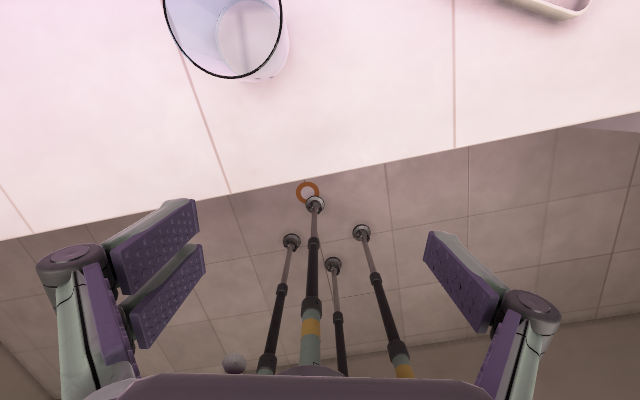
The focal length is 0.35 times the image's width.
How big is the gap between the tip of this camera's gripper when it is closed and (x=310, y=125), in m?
0.204

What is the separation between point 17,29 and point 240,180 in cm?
28.0

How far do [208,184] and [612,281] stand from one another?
7.349 feet

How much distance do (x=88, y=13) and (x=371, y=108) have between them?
1.059ft

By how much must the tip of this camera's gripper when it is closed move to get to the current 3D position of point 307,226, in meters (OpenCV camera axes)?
(-0.064, 0.120, 1.167)

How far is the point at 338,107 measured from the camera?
0.292 metres

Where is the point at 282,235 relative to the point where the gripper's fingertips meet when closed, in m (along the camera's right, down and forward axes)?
(-0.201, 0.171, 1.186)

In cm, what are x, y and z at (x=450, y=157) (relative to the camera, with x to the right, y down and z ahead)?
(62.9, -20.5, 116.8)

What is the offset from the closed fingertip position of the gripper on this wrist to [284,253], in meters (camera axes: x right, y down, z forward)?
(-0.196, 0.277, 1.227)

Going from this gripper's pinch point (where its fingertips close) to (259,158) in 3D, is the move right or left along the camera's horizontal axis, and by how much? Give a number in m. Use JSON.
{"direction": "left", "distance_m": 0.075}

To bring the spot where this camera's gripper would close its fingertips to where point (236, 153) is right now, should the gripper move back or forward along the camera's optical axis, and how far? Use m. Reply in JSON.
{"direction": "forward", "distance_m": 0.181}

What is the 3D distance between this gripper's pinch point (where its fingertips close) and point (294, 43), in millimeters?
240

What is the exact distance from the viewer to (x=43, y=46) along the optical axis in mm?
269

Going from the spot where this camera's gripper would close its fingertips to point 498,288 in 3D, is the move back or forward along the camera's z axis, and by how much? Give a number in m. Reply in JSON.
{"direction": "back", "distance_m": 0.042}

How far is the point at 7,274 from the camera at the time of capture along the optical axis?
1402mm

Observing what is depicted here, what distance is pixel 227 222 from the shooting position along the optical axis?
4.226 ft

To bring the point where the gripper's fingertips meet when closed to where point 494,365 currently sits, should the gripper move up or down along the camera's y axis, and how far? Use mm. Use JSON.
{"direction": "down", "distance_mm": 19}

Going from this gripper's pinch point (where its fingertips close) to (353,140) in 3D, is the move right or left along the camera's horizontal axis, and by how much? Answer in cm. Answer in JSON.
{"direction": "right", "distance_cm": 4.5}

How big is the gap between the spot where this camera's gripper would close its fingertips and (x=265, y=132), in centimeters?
21.2

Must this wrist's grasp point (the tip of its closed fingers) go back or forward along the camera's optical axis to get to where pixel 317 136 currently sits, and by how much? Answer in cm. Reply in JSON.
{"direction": "forward", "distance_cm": 17.3}
